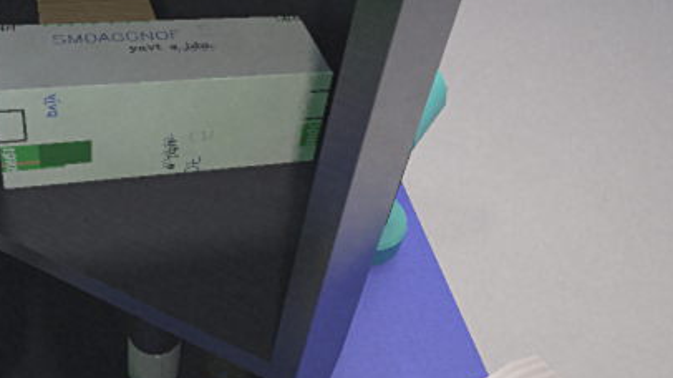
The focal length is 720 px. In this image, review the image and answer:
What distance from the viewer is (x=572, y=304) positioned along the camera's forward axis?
188.1 centimetres

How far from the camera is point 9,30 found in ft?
1.310

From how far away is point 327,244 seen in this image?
298 millimetres

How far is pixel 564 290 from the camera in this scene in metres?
1.908

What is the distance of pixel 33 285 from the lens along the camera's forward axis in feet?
2.415

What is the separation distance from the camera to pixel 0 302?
0.713 m

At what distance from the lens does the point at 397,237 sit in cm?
86.8

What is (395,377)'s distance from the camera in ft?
2.532

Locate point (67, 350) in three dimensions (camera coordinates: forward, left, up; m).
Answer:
(0.693, 0.263, -0.157)

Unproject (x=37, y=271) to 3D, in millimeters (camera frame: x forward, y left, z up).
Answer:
(750, 320, -88)

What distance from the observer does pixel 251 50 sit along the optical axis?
0.432m

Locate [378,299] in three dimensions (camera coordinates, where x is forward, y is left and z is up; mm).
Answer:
(841, -46, -123)
